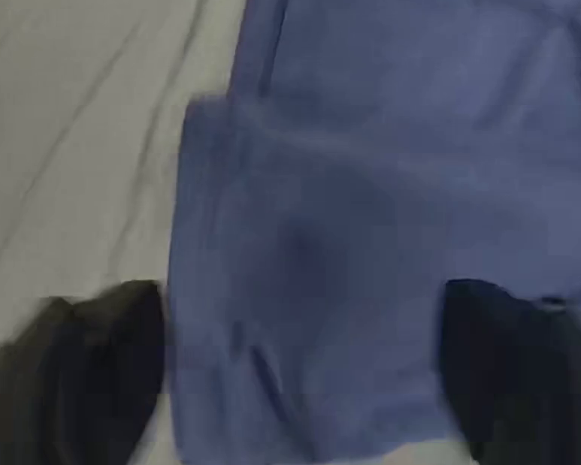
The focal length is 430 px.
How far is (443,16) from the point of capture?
20.2 cm

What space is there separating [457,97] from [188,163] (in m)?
0.132

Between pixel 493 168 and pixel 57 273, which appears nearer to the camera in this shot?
pixel 57 273

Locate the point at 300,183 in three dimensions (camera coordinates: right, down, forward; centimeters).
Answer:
(0.4, -2.0, 17.7)

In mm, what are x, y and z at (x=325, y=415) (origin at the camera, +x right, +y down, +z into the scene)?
(13, 73, 162)

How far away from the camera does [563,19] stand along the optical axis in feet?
0.695

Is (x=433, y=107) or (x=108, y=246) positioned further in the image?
(x=433, y=107)

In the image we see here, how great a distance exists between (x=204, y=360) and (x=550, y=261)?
6.17 inches

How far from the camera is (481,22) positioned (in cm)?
20.3

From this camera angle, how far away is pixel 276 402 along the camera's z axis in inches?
6.36

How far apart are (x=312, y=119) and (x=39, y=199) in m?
0.125

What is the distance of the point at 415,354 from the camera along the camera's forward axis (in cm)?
16.9

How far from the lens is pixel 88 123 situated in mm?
173

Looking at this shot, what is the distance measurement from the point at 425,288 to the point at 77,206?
147 mm

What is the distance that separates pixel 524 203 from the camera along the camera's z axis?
18.5 cm

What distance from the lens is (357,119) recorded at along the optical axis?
18.5 centimetres

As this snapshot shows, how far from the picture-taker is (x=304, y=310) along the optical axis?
0.167 meters

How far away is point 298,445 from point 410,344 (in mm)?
59

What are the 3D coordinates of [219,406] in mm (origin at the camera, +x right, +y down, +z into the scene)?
(-27, 68, 158)

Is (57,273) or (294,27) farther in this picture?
(294,27)

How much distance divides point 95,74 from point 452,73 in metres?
0.177
